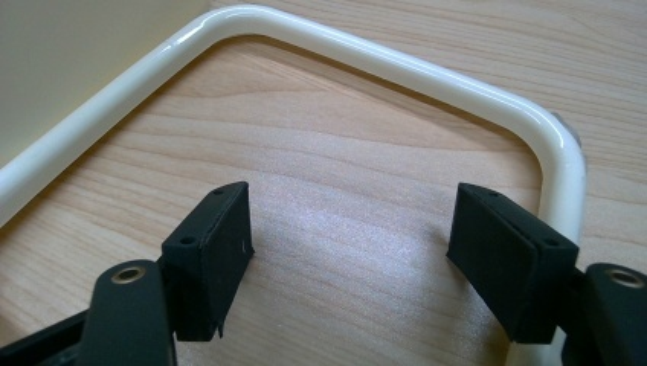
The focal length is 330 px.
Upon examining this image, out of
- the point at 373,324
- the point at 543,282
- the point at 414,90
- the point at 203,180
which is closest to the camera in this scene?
the point at 543,282

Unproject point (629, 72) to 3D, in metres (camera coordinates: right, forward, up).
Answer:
(0.138, 0.148, 0.050)

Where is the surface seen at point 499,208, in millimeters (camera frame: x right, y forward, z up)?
(40, 74, -6)

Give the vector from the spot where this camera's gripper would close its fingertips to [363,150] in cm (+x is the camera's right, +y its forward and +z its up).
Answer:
(0.7, 1.4, 1.9)

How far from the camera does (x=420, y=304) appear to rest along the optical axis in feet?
0.322

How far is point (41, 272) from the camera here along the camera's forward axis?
103mm

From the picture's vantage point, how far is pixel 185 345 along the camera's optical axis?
85 millimetres

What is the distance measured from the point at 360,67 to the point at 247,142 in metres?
0.059

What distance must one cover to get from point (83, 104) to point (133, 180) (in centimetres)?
4.2

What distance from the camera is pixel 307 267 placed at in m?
0.103

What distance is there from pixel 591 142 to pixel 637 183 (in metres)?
0.021

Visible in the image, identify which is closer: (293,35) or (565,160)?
(565,160)

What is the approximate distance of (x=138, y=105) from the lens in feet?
0.450

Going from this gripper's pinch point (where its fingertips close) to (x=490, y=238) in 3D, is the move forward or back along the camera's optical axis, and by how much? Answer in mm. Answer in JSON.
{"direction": "back", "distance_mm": 39}

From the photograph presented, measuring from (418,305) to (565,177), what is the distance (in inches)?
2.66

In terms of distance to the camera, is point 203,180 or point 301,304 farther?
point 203,180

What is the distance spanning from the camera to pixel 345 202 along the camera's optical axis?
0.115 meters

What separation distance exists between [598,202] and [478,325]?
0.215ft

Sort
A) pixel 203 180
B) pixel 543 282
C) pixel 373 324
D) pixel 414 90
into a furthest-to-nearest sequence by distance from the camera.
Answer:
pixel 414 90 > pixel 203 180 > pixel 373 324 > pixel 543 282

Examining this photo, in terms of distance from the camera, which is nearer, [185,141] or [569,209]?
[569,209]

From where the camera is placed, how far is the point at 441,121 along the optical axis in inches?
5.26

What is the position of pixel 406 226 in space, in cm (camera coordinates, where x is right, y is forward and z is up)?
(2.8, 11.1, -1.5)

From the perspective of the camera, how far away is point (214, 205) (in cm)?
7.7

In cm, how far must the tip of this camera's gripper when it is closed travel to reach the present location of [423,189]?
2.8

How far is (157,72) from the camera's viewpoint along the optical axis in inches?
5.44

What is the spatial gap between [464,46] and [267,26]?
93 millimetres

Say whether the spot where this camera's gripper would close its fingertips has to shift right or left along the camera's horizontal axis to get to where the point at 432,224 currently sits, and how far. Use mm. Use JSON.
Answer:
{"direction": "right", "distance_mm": 28}
